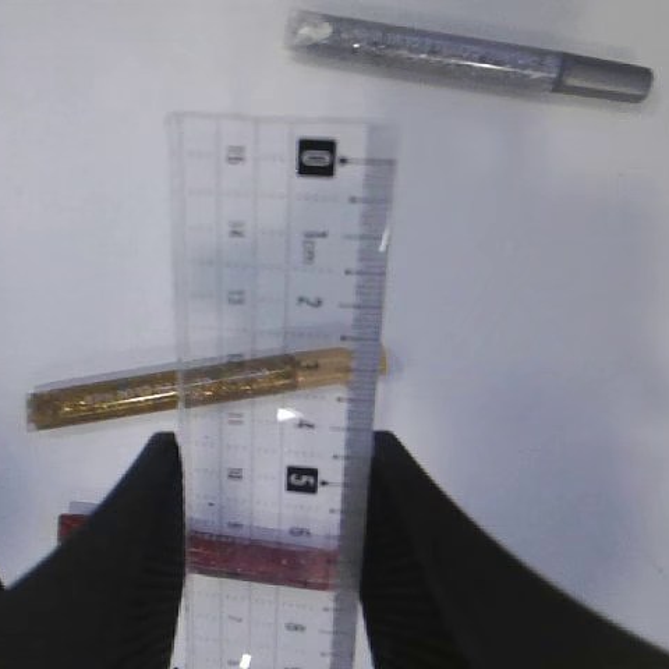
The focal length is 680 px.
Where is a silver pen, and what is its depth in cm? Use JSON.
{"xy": [467, 56], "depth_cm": 24.5}
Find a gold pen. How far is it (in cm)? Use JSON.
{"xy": [202, 385], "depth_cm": 10.9}
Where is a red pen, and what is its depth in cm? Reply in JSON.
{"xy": [247, 554], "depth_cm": 11.8}
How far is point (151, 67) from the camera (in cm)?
25.8
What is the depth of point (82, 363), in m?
0.259
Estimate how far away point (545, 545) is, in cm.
25.3
